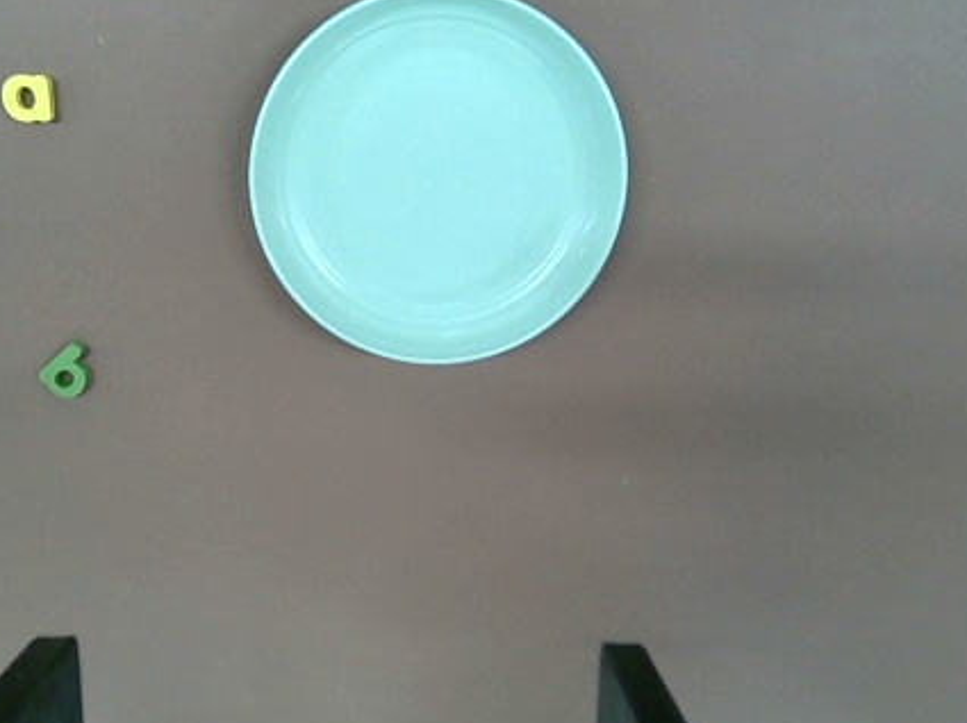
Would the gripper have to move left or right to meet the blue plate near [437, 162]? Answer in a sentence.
It's right for the blue plate near [437, 162].

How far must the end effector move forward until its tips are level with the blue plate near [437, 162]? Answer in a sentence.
It's 33.0 cm.

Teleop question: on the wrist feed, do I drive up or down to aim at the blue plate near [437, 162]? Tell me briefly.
Up, in the camera frame.

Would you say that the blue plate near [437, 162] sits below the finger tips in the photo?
No.

